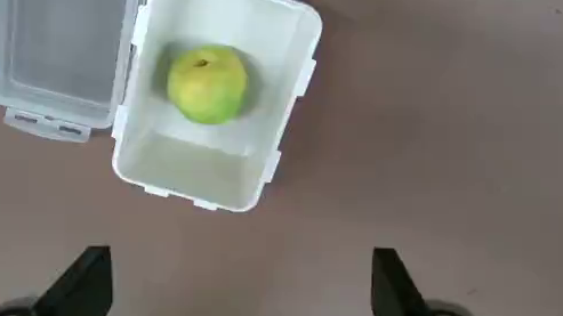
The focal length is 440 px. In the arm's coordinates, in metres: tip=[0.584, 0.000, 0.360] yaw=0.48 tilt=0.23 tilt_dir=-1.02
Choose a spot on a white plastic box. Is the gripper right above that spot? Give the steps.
White plastic box: pixel (278, 49)
Going straight down, the gripper lands at: (260, 45)
Gap right in the image: about 0.019 m
Gap up in the image: about -0.005 m
Image right, in the arm's axes = (cos(yaw), sin(yaw)) = (cos(0.48), sin(0.48)) = (0.887, 0.462)
Image up, in the arm's axes = (-sin(yaw), cos(yaw)) = (-0.462, 0.887)
Move = gap right * image right + gap up * image up = 0.019 * (0.887, 0.462) + (-0.005) * (-0.462, 0.887) = (0.019, 0.004) m
Goal = tip + move = (0.584, 0.000) + (0.019, 0.004) = (0.603, 0.004) m
Distance to move = sqrt(0.019^2 + 0.004^2) = 0.019 m
Lined up (within 0.02 m)? 0.019 < 0.02, so yes
